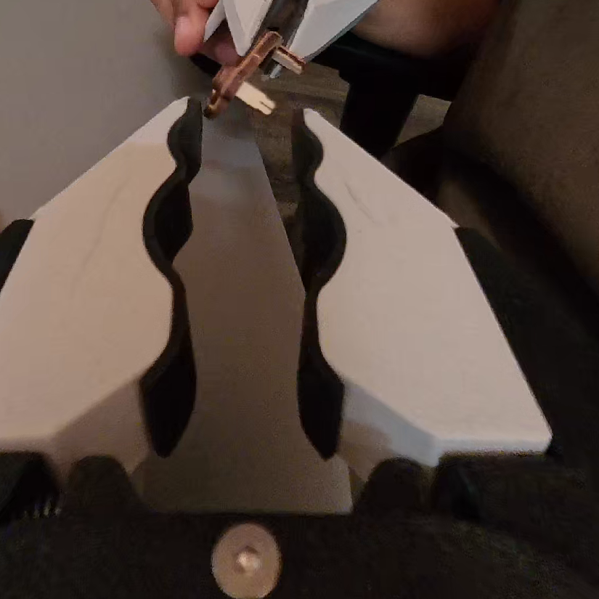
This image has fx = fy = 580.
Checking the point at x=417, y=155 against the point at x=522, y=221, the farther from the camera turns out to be the point at x=417, y=155.
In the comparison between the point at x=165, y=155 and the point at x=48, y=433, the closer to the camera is the point at x=48, y=433.
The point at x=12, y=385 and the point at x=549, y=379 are 6.4 cm apart.
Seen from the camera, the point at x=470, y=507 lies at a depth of 6.8 cm.
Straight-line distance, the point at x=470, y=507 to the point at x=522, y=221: 20.4 cm.
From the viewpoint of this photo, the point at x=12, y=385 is 7.1 cm away.
